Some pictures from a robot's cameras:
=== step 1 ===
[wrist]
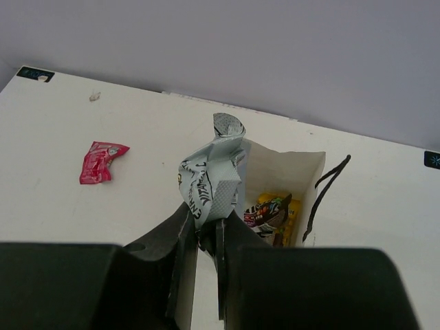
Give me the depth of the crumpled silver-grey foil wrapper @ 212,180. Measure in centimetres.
11.2 cm.
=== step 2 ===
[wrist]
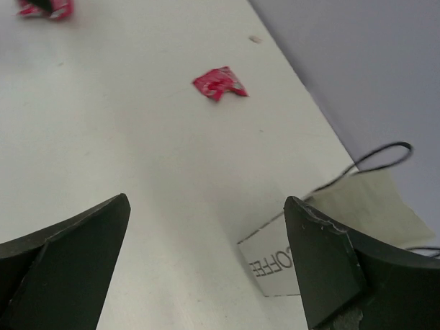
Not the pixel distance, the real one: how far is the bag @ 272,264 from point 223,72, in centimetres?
41.9 cm.
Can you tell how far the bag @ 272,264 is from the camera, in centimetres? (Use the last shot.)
36.7 cm.
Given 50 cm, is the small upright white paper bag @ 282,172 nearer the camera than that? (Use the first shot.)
Yes.
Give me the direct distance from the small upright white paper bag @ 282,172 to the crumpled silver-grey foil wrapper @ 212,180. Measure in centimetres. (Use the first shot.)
23.3 cm.
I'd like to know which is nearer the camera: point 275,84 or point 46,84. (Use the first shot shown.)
Point 275,84.
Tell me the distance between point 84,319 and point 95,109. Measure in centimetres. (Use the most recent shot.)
47.8 cm.
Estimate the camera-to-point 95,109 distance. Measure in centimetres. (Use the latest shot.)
51.3 cm.
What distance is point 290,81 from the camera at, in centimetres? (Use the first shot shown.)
47.8 cm.
